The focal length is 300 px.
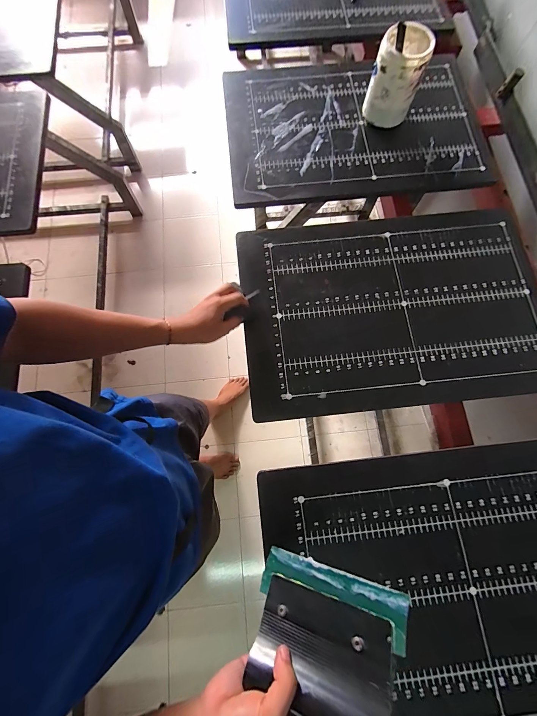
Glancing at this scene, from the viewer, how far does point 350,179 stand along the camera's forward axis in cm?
67.7

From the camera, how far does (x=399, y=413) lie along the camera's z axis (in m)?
1.449

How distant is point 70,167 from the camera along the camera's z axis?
6.031 feet

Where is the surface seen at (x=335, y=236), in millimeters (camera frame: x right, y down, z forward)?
(143, -259, 632)

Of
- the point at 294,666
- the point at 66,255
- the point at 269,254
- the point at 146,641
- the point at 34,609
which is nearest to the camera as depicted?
the point at 34,609

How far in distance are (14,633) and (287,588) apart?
0.845 ft

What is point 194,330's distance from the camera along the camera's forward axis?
19.90 inches

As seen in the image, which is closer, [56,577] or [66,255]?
[56,577]

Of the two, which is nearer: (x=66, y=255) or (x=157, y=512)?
(x=157, y=512)

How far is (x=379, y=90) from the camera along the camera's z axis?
2.081 feet

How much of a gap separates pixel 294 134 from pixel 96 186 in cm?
175.9

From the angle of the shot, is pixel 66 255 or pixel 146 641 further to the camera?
pixel 66 255

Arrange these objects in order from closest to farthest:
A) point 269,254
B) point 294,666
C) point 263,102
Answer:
point 294,666
point 269,254
point 263,102

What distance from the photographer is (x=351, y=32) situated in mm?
803

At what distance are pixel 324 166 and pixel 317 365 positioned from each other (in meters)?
0.472

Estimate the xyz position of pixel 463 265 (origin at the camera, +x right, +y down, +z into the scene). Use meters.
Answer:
(0.409, -0.194, 0.619)

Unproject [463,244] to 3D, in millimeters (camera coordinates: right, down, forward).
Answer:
(415, -240, 628)

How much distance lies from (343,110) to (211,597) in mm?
1757

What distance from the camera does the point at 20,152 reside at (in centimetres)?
70.7

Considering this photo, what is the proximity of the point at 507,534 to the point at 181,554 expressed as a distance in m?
0.523

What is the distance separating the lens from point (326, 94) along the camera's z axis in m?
0.733

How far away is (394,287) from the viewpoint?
1.972ft

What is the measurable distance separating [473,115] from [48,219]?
2.059 meters
